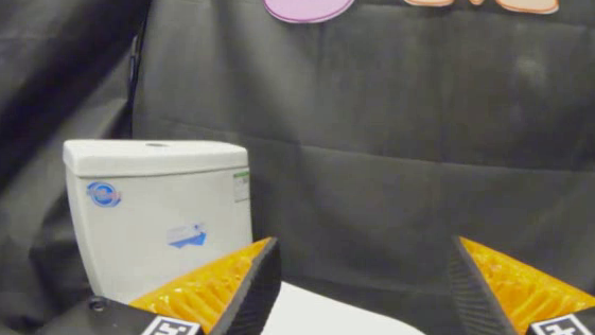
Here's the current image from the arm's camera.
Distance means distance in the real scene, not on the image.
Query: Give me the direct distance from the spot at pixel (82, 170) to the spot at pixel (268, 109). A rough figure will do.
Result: It's about 491 millimetres.
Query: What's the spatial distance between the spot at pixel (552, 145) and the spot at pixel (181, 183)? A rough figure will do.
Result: ~714 millimetres
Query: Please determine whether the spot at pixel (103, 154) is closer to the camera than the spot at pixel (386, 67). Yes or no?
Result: Yes
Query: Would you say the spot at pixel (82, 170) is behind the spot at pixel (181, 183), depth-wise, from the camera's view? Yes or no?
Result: No
